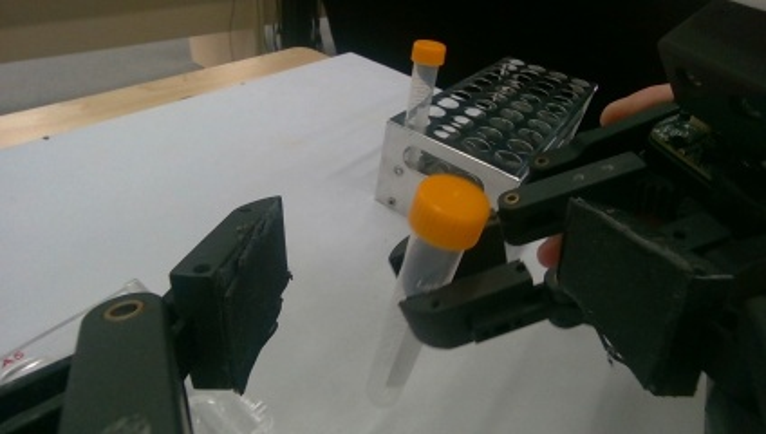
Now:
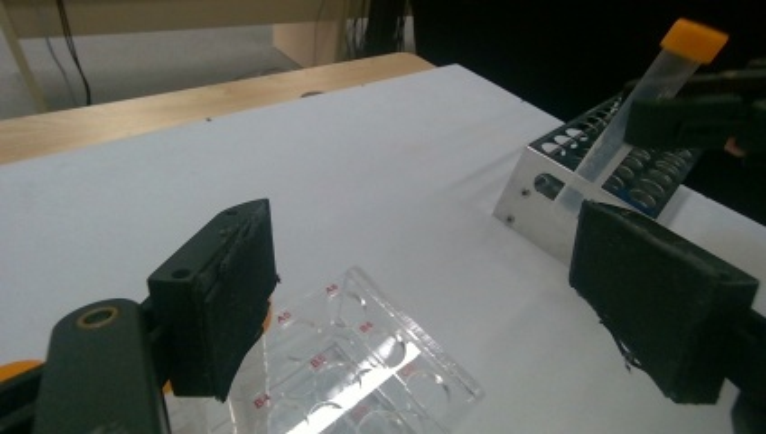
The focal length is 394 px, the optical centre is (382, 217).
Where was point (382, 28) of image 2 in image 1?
[297, 29]
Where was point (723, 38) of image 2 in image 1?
moved
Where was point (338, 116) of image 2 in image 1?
[210, 118]
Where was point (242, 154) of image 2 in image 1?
[85, 171]
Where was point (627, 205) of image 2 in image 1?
[494, 168]
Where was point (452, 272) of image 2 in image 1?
[323, 267]
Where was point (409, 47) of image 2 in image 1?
[327, 46]
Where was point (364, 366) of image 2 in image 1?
hidden
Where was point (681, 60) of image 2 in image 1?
moved
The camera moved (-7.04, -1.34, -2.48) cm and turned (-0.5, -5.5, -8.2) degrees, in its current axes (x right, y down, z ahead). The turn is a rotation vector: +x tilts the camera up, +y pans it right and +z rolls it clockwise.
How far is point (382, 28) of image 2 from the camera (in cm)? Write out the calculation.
Match in image 1: (297, 29)
Lens distortion: small
Without the rotation = (297, 29) rotated by (0.5, 5.5, 8.2) degrees = (363, 20)
Disparity in x = 363 − 382 = -19 px
Pixels from centre = 363 − 382 = -19 px
Depth = (focal length × move right − pixels from centre × move ahead) ÷ disparity = (394 × (-7.04) − (-19) × (-2.48)) ÷ (-19) = (-2773.76 − 47.12) ÷ (-19) = -2820.88 ÷ (-19) = 148.5 cm
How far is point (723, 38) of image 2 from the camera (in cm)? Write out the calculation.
Match in image 1: it moved, so can't triangulate
Depth by eye ≈ 16.3 cm
